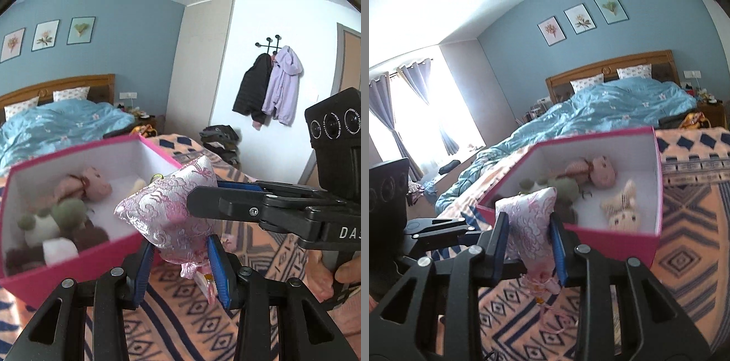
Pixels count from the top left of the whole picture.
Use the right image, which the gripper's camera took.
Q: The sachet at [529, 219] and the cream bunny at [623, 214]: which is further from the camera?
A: cream bunny
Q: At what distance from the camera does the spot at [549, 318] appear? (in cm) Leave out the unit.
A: 18.1
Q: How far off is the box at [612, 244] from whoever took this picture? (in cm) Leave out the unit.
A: 16.3
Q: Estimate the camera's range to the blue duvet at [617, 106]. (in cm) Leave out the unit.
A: 118.8
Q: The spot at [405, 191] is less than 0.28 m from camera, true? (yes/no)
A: Yes
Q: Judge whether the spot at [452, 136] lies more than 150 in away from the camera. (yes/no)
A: No
